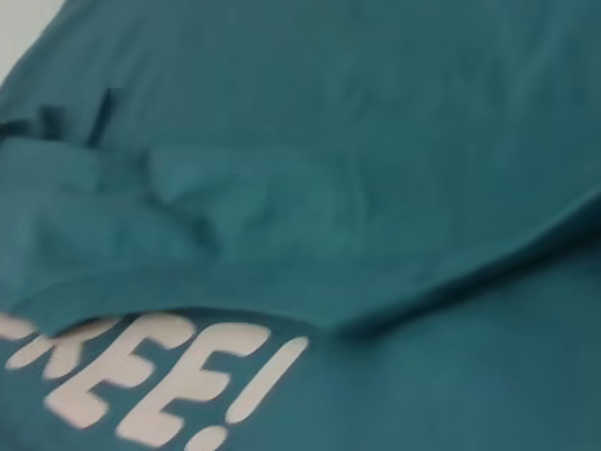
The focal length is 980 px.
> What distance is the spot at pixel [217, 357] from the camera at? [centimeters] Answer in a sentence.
The spot at pixel [217, 357] is at a depth of 35.8 centimeters.
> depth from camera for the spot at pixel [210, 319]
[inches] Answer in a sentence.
The spot at pixel [210, 319] lies at roughly 14.7 inches from the camera.
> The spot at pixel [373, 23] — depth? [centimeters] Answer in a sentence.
The spot at pixel [373, 23] has a depth from the camera of 43.2 centimeters.
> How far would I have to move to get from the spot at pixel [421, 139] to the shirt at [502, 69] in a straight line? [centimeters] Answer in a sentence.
From the spot at pixel [421, 139] to the shirt at [502, 69] it is 4.0 centimeters.
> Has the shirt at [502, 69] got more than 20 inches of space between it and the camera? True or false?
False.
